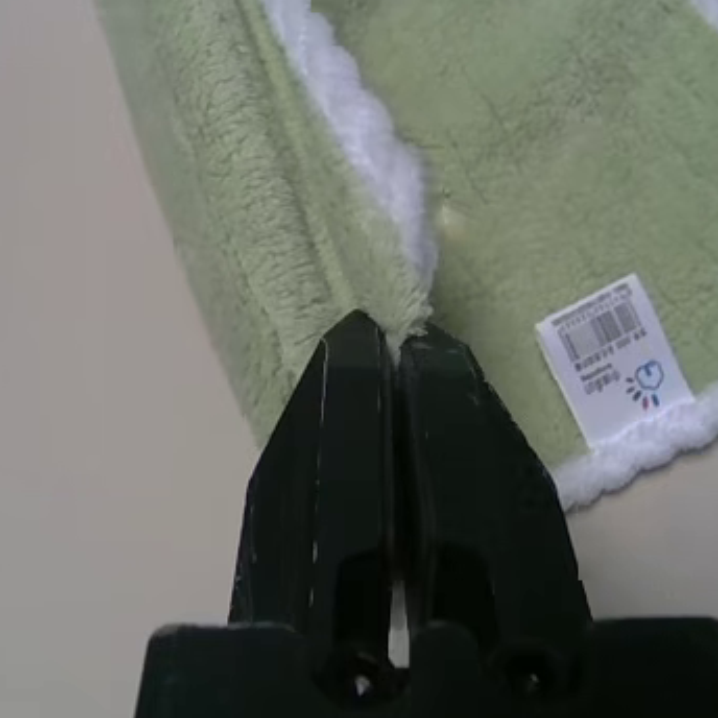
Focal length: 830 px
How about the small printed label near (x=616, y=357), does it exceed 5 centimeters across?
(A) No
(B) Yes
(A)
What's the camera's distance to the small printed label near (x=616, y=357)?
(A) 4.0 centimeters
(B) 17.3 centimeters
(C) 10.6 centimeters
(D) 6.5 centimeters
(B)
